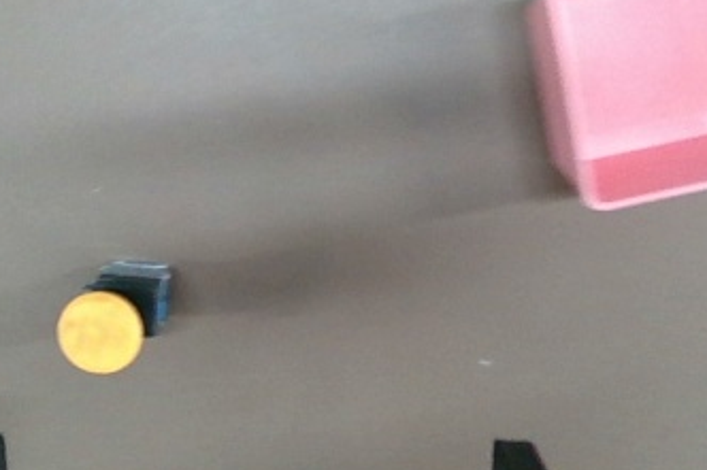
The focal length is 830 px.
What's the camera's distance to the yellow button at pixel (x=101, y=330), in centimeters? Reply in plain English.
In camera coordinates, the yellow button at pixel (x=101, y=330) has a depth of 37.8 centimeters.
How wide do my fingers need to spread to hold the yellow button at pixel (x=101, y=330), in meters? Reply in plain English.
Side to side, the width of the yellow button at pixel (x=101, y=330) is about 0.040 meters.
